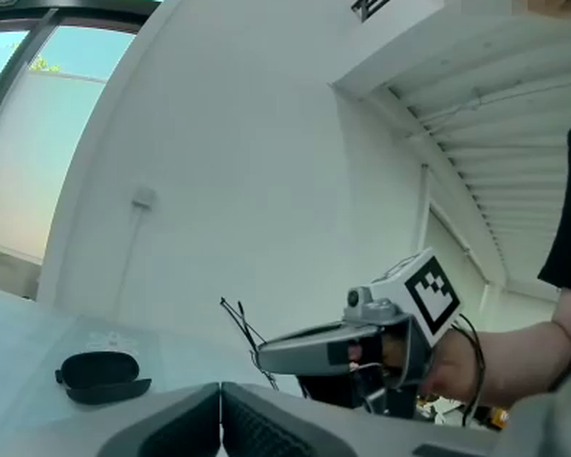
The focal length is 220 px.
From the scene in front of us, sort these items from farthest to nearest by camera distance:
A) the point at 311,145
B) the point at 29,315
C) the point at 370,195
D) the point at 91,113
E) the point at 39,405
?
1. the point at 370,195
2. the point at 311,145
3. the point at 91,113
4. the point at 29,315
5. the point at 39,405

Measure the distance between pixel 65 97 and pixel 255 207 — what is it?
1.443 metres

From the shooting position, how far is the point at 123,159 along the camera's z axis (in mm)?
804

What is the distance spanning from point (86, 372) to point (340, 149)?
1573 mm

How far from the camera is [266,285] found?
3.548 ft

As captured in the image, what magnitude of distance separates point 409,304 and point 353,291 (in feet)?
0.228

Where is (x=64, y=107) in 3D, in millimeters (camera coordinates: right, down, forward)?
(-1288, -882, 895)

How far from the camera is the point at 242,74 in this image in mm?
1141

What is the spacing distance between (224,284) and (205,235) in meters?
0.251

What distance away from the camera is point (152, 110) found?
887 mm

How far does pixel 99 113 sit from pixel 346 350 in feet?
4.050

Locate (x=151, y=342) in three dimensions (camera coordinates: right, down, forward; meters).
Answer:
(-0.403, 0.344, 0.520)

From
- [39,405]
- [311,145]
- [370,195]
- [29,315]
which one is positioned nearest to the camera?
[39,405]

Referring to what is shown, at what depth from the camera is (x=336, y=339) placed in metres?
0.162

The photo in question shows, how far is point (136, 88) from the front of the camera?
85.5 cm

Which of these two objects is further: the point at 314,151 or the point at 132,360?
the point at 314,151

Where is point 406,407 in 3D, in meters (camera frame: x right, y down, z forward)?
(0.120, 0.146, 0.152)

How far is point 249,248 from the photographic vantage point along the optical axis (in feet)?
3.460

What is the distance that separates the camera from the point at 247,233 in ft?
3.473

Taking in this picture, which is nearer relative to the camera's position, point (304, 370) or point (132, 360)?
point (304, 370)

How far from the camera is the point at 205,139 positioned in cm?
100.1

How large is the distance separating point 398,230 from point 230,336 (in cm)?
140.9

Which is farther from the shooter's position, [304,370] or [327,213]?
[327,213]
